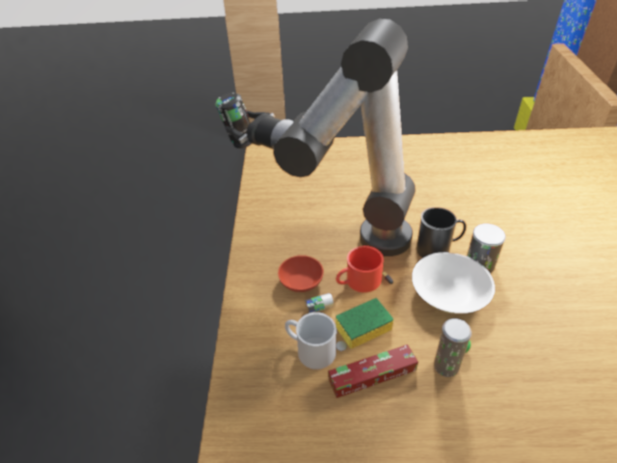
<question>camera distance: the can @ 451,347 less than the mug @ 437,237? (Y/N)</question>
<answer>Y</answer>
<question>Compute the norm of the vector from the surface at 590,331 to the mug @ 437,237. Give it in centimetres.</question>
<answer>38.4cm</answer>
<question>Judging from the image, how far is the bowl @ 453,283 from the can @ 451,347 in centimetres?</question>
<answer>28.2cm</answer>
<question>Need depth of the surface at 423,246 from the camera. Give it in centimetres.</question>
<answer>122.4cm</answer>
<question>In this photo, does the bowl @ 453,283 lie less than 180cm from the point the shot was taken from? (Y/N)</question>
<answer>Y</answer>
